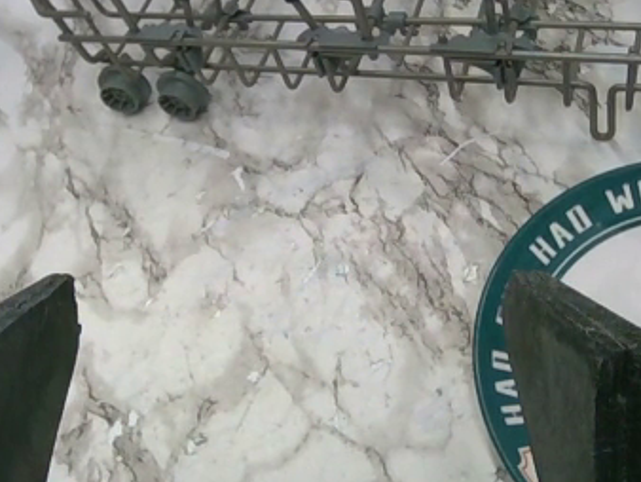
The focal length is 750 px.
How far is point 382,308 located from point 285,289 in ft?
0.18

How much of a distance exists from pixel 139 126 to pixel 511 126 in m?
0.24

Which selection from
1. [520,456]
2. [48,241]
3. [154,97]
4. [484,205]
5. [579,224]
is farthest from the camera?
[154,97]

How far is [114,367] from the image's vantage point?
16.26 inches

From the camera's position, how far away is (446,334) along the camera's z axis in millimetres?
371

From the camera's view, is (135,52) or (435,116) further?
(135,52)

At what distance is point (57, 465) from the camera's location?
1.287 ft

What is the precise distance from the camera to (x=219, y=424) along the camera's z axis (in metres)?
0.38

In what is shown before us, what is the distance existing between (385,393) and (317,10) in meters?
0.28

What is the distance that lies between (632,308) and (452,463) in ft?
0.37

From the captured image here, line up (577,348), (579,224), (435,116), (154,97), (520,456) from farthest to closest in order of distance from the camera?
1. (154,97)
2. (435,116)
3. (579,224)
4. (520,456)
5. (577,348)

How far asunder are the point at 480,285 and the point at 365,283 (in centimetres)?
6.0

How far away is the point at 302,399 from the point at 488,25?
0.664 ft

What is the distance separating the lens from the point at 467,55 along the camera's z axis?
35.0cm

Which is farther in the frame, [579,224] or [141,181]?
[141,181]

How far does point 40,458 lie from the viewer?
129mm

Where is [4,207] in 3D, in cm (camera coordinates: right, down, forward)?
(-21.1, -2.2, 49.8)

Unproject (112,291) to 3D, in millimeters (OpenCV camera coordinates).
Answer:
(-121, 29, 439)

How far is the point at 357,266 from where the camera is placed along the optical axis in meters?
0.40

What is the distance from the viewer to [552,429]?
122 mm

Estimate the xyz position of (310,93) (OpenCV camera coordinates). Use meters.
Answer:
(-0.007, -0.095, 0.476)

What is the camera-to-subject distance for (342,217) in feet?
1.39

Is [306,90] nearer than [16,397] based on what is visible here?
No
